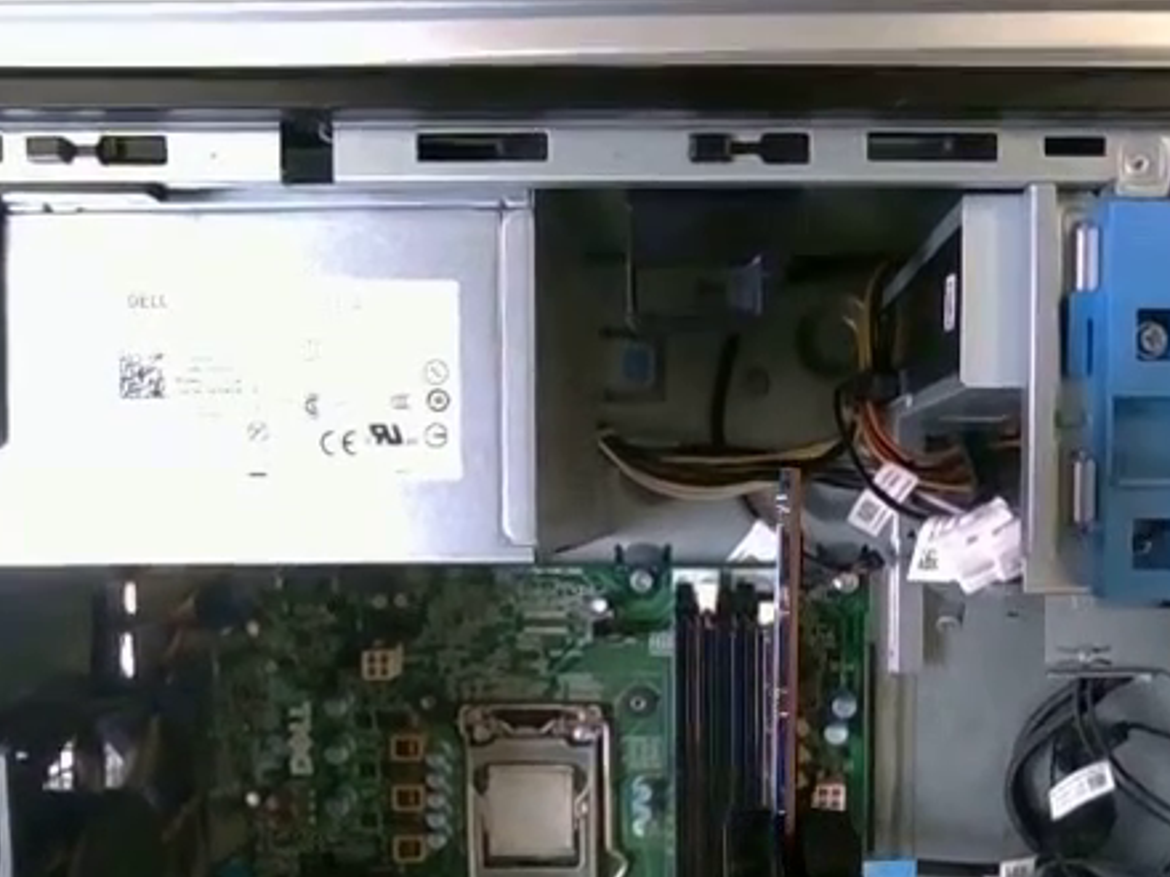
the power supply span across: 0.075 metres
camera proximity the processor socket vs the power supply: The power supply
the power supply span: 0.107 metres
